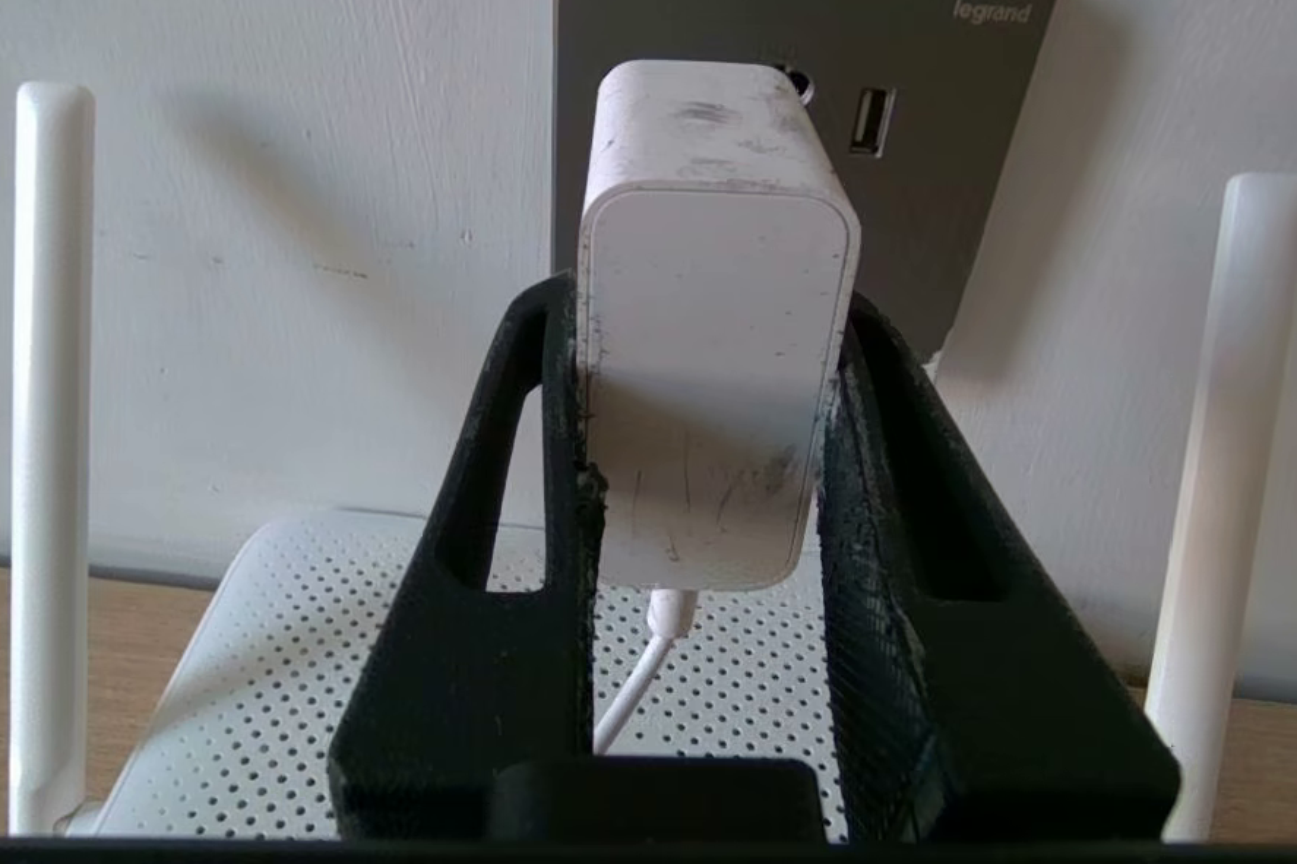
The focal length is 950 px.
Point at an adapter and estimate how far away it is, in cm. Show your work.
Location: (715, 323)
Edge pixels: (579, 318), (839, 334)
Apparent size = sqrt((839 - 579)^2 + (334 - 318)^2) = 260 px
Real size ≈ 2.9 cm
Distance = focal length * real size / apparent size = 950 * 2.9 / 260 = 10.6 cm
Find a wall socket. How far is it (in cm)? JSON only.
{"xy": [959, 120], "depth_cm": 17.3}
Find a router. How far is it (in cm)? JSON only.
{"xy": [288, 687], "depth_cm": 21.3}
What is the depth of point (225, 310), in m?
0.216
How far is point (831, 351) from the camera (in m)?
0.106
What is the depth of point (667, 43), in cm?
16.8
